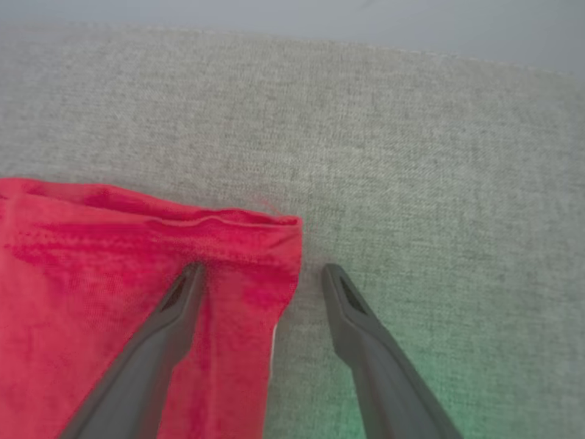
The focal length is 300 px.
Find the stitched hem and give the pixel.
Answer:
(211, 222)

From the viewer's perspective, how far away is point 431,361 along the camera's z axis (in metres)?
0.109

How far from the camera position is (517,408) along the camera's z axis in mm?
112

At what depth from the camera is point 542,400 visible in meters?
0.113

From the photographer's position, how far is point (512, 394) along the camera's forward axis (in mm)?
113
